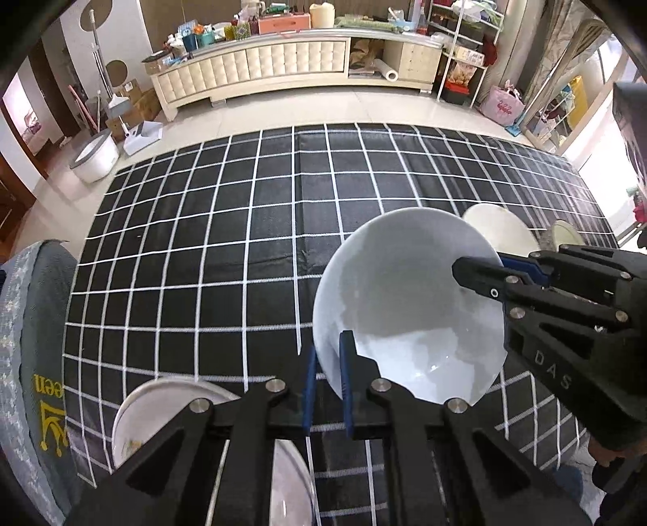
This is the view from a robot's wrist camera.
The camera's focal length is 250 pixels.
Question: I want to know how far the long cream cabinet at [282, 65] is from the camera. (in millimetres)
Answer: 962 millimetres.

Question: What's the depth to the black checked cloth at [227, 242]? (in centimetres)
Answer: 24.3 centimetres.

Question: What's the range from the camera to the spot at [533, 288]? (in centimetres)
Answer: 8.3 centimetres.

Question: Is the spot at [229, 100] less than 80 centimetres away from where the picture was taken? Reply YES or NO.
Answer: NO.

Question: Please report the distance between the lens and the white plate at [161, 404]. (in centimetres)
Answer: 13.8 centimetres.

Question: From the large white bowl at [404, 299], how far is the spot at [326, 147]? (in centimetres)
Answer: 25.3 centimetres.

